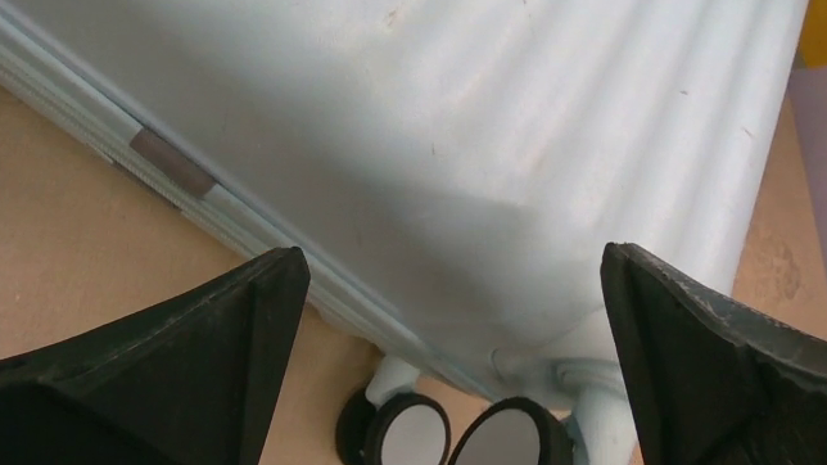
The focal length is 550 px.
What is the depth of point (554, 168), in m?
0.179
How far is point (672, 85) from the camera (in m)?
0.219
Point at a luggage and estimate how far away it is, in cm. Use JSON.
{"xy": [425, 58], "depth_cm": 16.2}
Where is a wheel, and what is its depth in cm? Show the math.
Pixel: (394, 434)
Endpoints: (337, 427), (448, 427)
Size in pixels = 448 - 337 = 111 px
Actual size: about 7.0 cm
Depth = focal length * actual size / size in pixels = 550 * 7.0 / 111 = 34.7 cm
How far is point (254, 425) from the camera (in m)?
0.115
